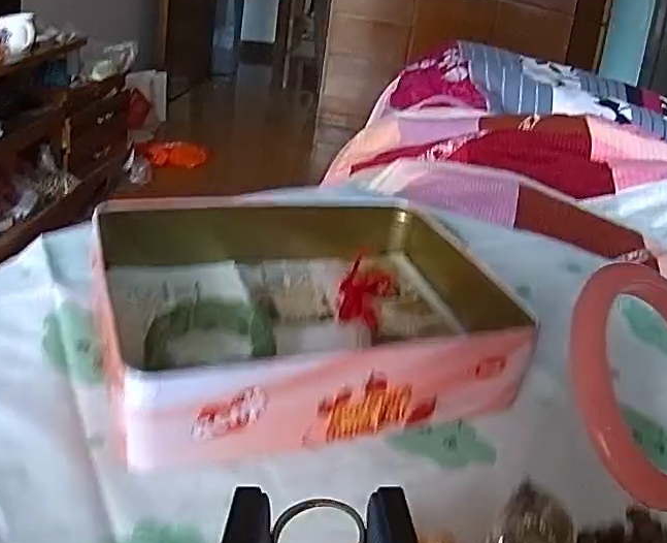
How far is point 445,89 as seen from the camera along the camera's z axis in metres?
1.401

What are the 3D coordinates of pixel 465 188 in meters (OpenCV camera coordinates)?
(0.152, -0.097, 0.718)

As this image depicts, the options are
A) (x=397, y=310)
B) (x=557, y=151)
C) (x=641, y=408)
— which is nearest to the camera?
(x=641, y=408)

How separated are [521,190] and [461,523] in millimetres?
531

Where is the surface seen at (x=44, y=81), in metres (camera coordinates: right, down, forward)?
(-0.831, -0.576, 1.660)

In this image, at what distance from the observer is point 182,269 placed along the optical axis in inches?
14.69

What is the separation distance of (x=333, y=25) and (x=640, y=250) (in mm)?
2728

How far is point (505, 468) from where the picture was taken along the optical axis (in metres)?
0.271

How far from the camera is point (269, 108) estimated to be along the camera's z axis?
136.06 inches

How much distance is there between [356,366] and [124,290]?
153 mm

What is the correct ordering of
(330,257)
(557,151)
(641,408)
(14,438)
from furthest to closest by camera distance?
(557,151) → (330,257) → (641,408) → (14,438)

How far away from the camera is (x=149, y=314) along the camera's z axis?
0.328m

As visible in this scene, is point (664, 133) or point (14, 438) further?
point (664, 133)

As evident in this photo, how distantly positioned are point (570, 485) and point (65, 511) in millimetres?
217

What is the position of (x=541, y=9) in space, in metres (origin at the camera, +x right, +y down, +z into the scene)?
(1.021, -1.307, 2.823)

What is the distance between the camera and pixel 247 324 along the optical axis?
0.316 meters

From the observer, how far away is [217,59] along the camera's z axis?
3.983 m

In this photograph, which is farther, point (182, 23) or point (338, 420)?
point (182, 23)

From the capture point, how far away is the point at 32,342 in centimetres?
29.1

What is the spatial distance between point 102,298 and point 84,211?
5.748 ft

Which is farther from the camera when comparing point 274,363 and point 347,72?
point 347,72

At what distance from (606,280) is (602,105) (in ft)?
4.344

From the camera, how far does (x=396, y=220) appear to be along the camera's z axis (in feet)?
1.360
